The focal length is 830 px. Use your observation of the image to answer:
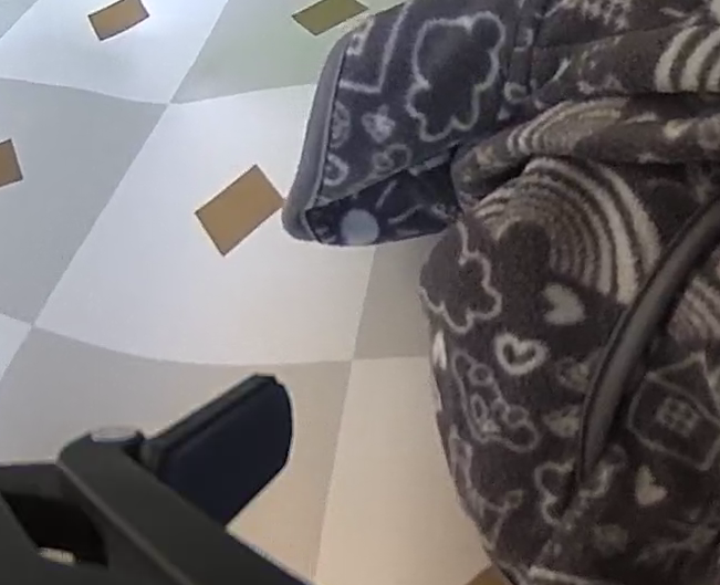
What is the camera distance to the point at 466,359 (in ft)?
0.793

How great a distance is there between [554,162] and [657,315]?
53 millimetres

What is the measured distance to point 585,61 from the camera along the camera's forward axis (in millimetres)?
220

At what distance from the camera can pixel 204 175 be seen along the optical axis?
18.27 inches

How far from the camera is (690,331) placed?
8.15 inches

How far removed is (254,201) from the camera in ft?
1.434

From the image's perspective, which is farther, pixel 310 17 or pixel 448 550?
pixel 310 17

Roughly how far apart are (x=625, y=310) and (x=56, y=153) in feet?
1.265

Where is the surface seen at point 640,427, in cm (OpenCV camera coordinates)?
(7.8, 3.9, 22.2)

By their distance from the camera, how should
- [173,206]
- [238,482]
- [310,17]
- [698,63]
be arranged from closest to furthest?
[238,482] → [698,63] → [173,206] → [310,17]

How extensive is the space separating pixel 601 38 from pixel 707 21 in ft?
0.132

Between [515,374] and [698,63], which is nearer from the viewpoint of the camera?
[698,63]

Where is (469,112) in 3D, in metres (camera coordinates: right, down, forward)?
(0.034, -0.057, 0.256)

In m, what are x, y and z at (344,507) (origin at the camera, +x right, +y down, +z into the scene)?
(-0.008, 0.082, 0.312)

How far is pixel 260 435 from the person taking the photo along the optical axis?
5.60 inches

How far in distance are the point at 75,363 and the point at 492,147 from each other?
0.783 ft

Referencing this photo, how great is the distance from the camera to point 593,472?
0.735 feet

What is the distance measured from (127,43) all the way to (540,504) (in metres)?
0.472

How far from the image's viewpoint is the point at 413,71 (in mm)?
250

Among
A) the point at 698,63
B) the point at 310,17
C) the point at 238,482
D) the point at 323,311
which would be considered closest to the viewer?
the point at 238,482

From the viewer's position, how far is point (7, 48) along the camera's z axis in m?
0.569

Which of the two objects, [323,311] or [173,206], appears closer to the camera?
[323,311]

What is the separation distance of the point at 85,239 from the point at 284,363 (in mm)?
152
